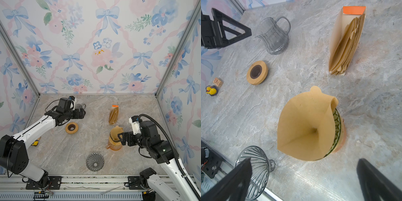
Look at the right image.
(1) L/R offset to the amber dripper at (337,128) from the tips?
(1) left: 4.5 centimetres
(2) right: 4.5 centimetres
Solution: (2)
(2) Is the brown paper coffee filter at (305,126) less than 7 centimetres from where the fingers end?
(1) No
(2) Yes
Solution: (1)
(3) how far forward must the claw go to be level with the amber dripper at (337,128)
(1) 1.7 centimetres
(2) 10.3 centimetres
(3) 3.1 centimetres
(4) 5.7 centimetres
Solution: (4)
